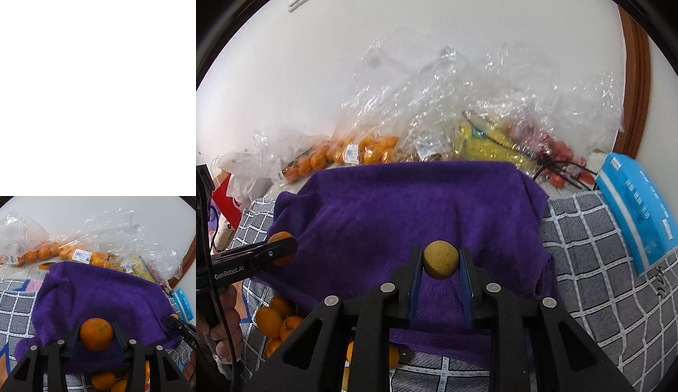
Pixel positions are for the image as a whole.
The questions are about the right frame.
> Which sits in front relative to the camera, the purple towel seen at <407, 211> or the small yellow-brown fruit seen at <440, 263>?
The small yellow-brown fruit
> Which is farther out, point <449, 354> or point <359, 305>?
Point <449, 354>
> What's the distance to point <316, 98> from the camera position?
32.5 centimetres
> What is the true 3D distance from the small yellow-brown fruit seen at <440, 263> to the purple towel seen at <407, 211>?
12.8 centimetres
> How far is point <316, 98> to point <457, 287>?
49.7 centimetres
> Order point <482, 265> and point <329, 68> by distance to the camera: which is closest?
Point <482, 265>
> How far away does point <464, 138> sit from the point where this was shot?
26.8 centimetres
